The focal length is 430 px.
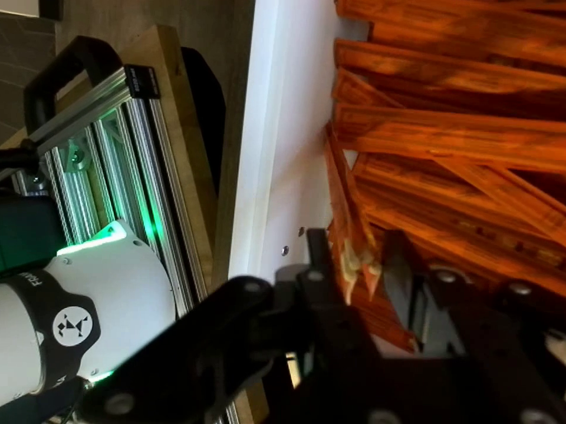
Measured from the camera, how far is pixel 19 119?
261.6 centimetres

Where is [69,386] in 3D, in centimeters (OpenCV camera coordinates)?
(-28.9, 23.6, 57.9)

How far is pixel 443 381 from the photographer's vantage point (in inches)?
3.50

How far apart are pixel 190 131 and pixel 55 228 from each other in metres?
0.30

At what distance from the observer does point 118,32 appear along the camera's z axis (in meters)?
1.83

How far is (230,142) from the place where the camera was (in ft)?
1.06

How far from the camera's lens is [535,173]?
11.21 inches

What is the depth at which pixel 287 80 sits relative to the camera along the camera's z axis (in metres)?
0.32

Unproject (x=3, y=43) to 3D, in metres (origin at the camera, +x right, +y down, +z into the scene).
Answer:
(-1.678, -1.014, 2.568)

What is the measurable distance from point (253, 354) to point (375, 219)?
0.26 metres

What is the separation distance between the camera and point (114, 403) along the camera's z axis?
0.08m

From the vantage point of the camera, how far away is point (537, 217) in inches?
11.31

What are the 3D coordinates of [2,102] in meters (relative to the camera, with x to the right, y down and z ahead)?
(-1.797, -0.704, 2.738)

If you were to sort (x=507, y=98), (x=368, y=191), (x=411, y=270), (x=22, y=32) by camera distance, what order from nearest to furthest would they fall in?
(x=411, y=270)
(x=507, y=98)
(x=368, y=191)
(x=22, y=32)

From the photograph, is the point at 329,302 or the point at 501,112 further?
the point at 501,112

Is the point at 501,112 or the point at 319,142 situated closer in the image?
the point at 501,112

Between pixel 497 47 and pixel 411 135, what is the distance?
7.7 centimetres

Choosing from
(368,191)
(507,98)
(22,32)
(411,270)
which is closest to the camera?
(411,270)

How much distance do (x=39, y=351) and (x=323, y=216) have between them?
28.8cm

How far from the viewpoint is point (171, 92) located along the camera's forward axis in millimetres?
496

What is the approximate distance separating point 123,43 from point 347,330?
6.563 ft

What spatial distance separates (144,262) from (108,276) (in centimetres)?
4.3
